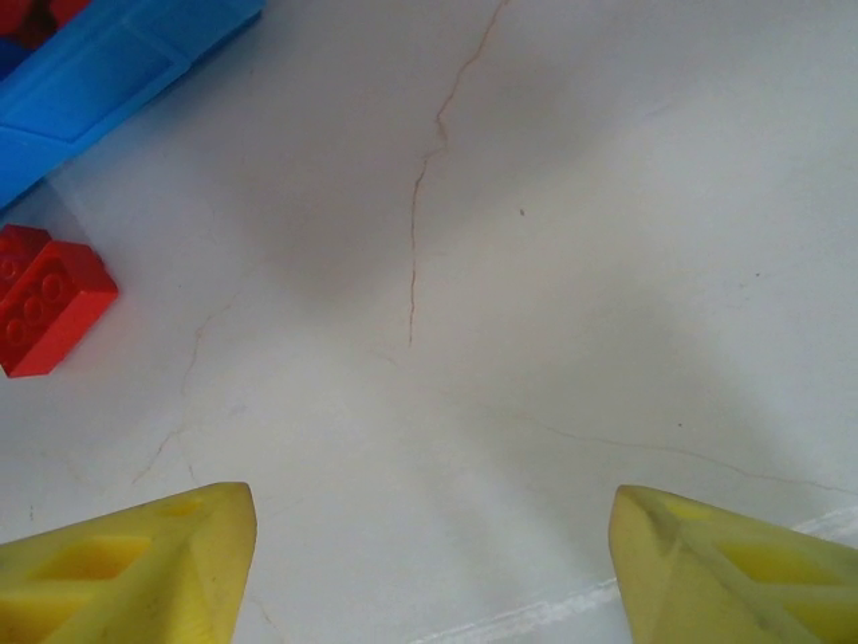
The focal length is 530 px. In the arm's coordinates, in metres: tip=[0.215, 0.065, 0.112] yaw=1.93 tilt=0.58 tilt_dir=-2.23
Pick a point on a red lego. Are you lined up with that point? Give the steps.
Red lego: at (63, 291)
Going straight down, the gripper lands at: (525, 420)
Error right in the picture ≈ -0.204 m
Error up in the picture ≈ 0.049 m
Picture right, in the arm's axes = (cos(yaw), sin(yaw)) = (cos(1.93), sin(1.93)) = (-0.352, 0.936)
Picture up, in the arm's axes = (-sin(yaw), cos(yaw)) = (-0.936, -0.352)
Move = error right · picture right + error up · picture up = -0.204 · (-0.352, 0.936) + 0.049 · (-0.936, -0.352) = (0.026, -0.208) m
Target = tip + move = (0.215, 0.065) + (0.026, -0.208) = (0.241, -0.143) m
Distance to move = √(0.026² + (-0.208)²) = 0.210 m
Lined up (within 0.02 m)? 0.210 ≥ 0.02, so no
